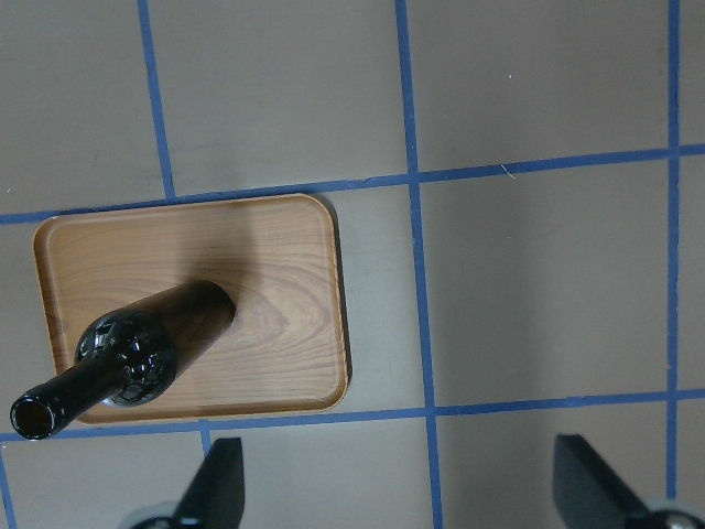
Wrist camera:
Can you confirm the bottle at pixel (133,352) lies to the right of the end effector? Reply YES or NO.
NO
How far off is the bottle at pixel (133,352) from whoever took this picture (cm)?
35.5 centimetres
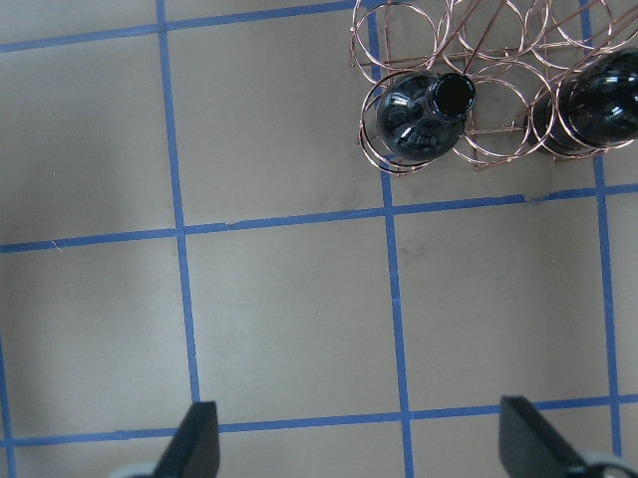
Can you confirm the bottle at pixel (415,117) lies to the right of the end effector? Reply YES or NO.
YES
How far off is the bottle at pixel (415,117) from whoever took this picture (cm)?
34.3 centimetres
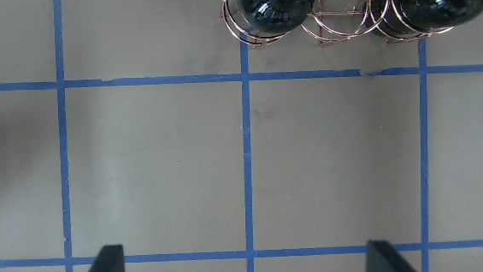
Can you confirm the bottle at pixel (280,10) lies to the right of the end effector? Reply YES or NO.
YES
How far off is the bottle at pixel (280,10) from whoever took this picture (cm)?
34.5 centimetres
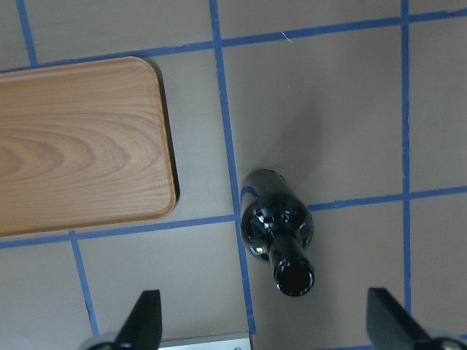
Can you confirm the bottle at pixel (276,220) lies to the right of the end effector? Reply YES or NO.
YES
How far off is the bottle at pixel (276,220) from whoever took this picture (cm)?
30.7 centimetres
